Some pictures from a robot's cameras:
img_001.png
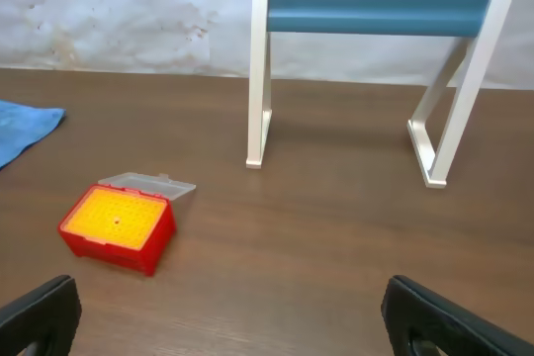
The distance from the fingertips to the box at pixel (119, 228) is 0.330 m.
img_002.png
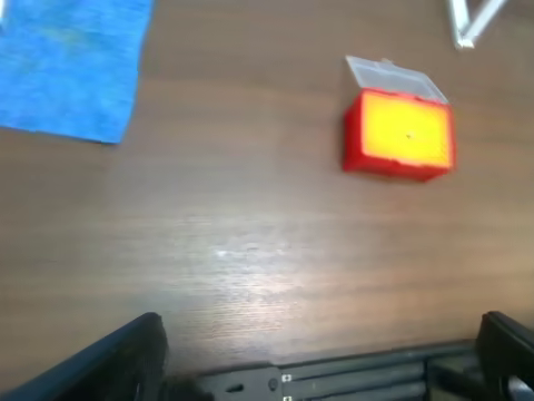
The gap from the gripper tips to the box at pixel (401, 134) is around 0.360 m.
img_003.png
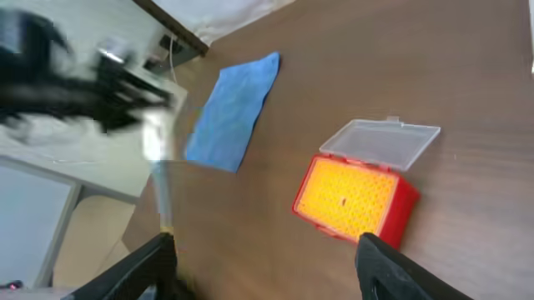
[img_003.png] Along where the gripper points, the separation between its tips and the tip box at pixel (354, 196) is 0.172 m.
